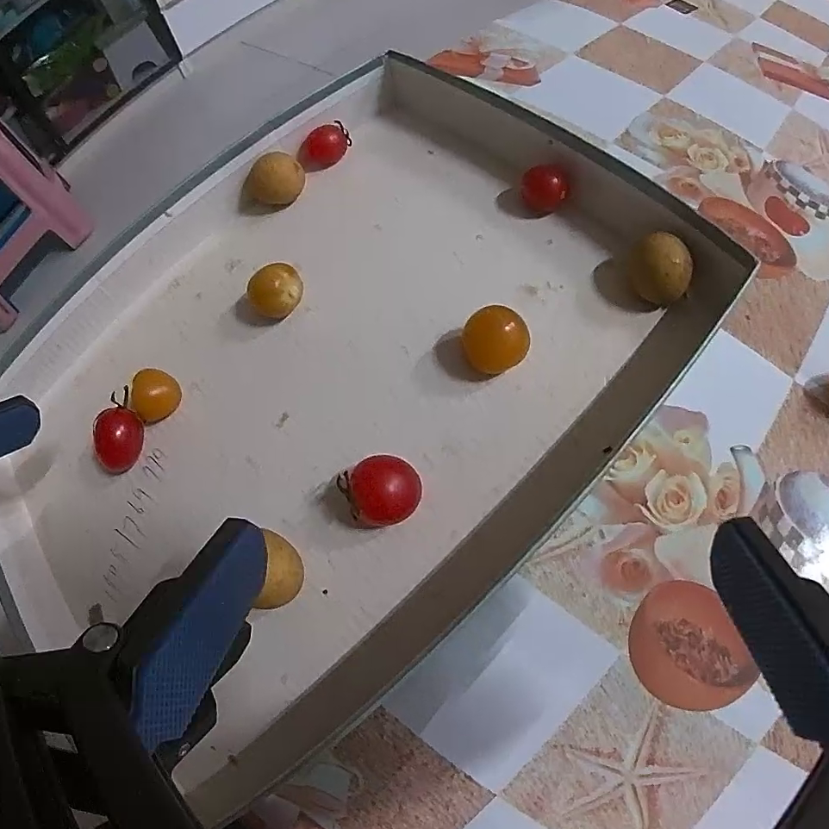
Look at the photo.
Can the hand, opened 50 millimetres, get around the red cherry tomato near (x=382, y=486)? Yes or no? Yes
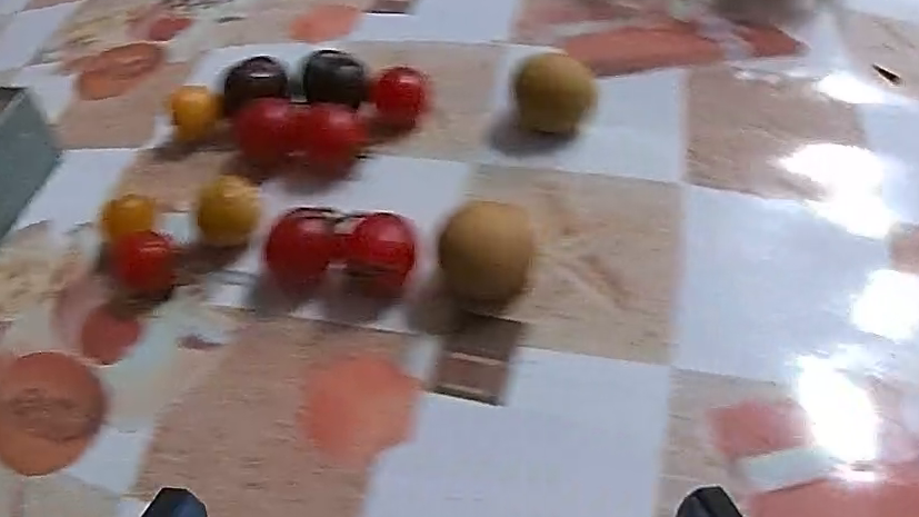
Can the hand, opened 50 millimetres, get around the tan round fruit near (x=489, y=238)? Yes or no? Yes
